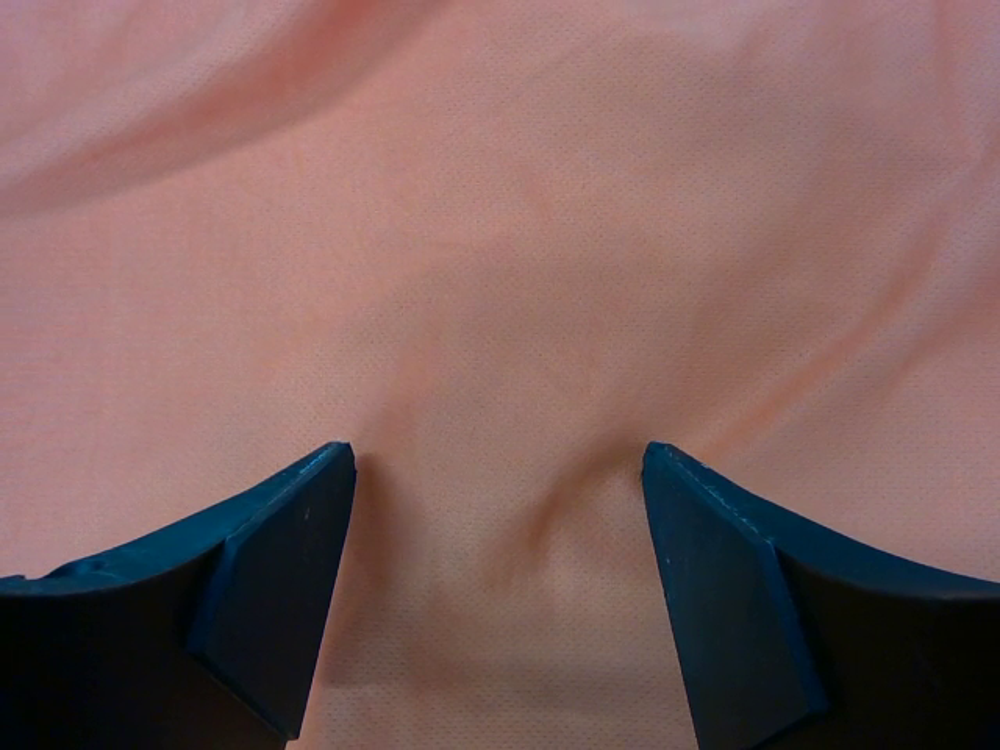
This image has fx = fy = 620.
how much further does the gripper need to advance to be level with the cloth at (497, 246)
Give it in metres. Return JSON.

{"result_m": 0.049}

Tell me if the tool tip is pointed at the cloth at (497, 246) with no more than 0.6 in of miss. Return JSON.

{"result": false}

